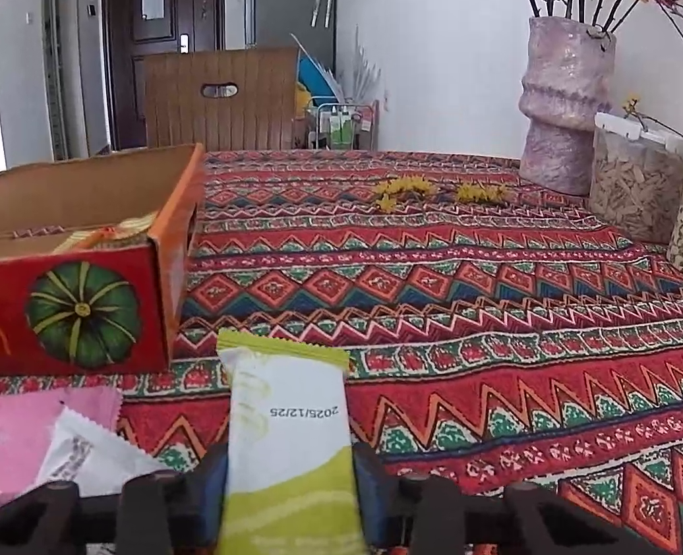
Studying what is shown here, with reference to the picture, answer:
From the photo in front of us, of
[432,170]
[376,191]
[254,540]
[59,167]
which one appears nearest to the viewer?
[254,540]

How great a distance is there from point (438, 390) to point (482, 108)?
3.522 ft

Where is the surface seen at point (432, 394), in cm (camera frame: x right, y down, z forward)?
(4.4, 5.5, 22.8)

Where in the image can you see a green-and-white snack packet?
(287, 424)

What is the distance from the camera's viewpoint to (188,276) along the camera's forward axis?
0.328 meters

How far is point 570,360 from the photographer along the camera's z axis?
25.8 centimetres

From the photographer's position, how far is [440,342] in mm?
270

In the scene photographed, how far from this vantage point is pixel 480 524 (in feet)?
0.272

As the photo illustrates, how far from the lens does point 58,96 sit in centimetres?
306.1

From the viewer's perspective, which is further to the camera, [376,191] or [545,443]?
[376,191]

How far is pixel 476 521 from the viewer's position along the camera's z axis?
0.273 feet

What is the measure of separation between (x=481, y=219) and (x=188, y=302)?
0.303 metres

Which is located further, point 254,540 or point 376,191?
point 376,191

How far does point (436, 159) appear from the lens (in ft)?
2.370

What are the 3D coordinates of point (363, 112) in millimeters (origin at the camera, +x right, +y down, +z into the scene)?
(108, -733, 2095)

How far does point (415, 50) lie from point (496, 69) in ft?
1.938

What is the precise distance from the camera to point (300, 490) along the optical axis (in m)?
0.103

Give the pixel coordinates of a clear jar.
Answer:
(634, 178)

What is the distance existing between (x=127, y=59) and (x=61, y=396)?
4.838 m
